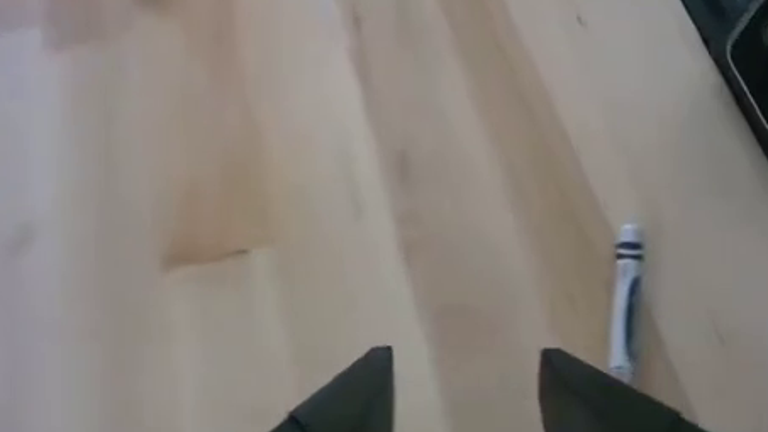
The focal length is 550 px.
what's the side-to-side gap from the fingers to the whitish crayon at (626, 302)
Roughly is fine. Roughly 0.06 meters right.
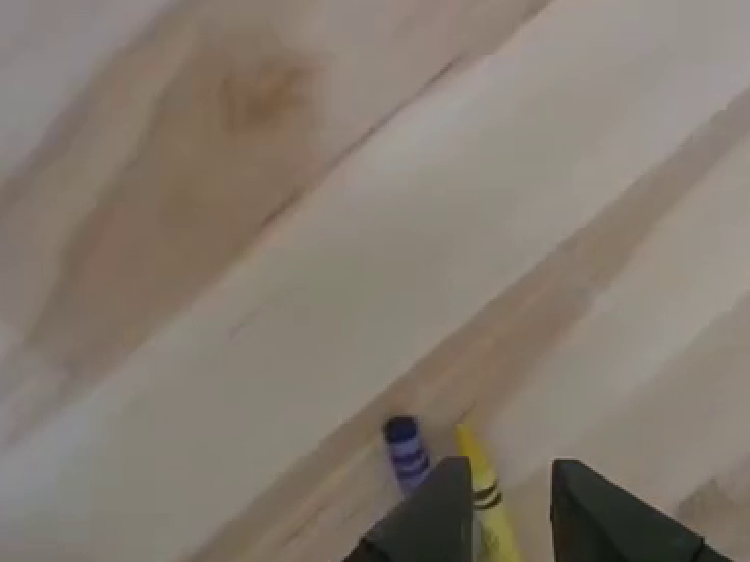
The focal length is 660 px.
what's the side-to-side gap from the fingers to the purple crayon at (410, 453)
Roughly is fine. Roughly 0.02 meters left.
